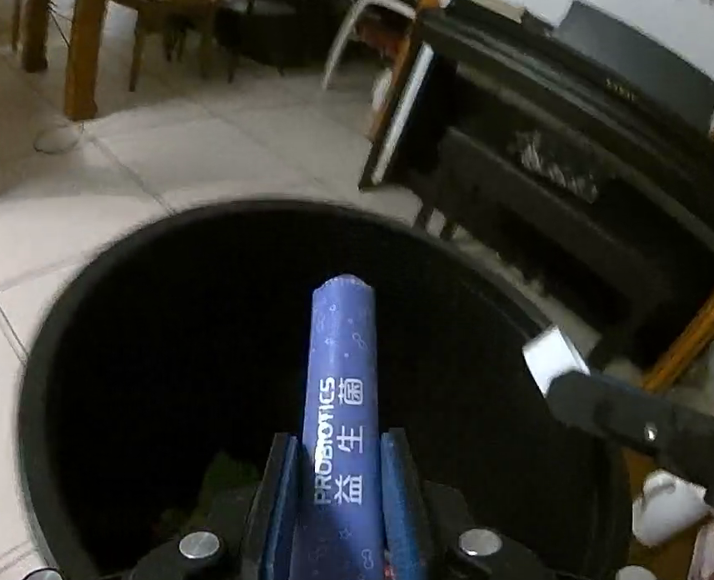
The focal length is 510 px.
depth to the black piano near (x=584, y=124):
4 feet
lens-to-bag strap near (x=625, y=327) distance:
not in view
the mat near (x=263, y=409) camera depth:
no mat visible
